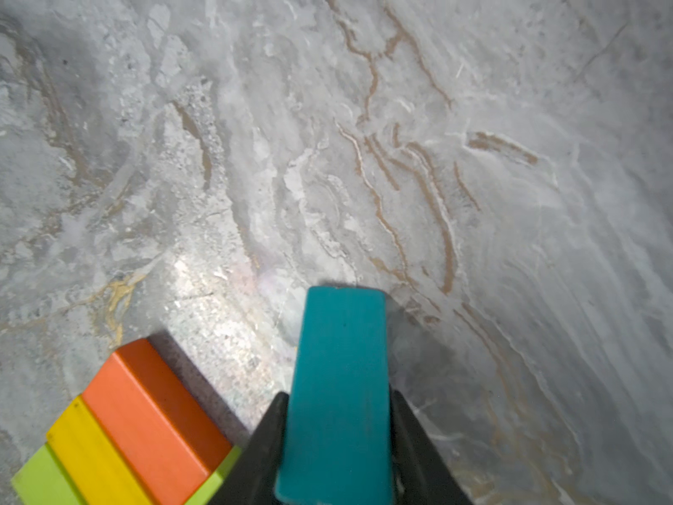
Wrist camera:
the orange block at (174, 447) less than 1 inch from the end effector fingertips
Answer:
no
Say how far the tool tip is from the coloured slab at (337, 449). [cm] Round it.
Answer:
2
